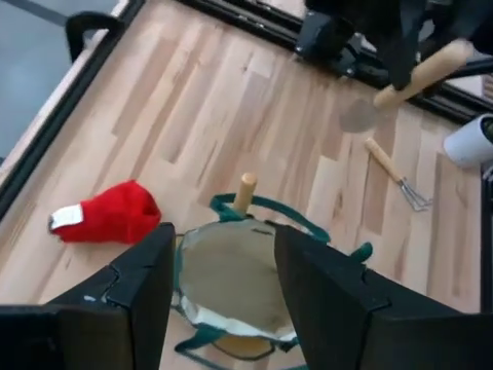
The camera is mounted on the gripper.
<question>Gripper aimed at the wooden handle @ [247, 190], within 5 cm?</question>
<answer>No.</answer>
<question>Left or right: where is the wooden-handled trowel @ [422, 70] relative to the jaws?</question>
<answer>right</answer>
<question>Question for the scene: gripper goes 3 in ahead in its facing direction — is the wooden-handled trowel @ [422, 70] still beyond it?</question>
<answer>Yes.</answer>
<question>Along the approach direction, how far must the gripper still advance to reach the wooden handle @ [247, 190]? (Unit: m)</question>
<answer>0.230</answer>
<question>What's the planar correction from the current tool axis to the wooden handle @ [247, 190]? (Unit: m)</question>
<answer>0.041 right; 0.066 down</answer>
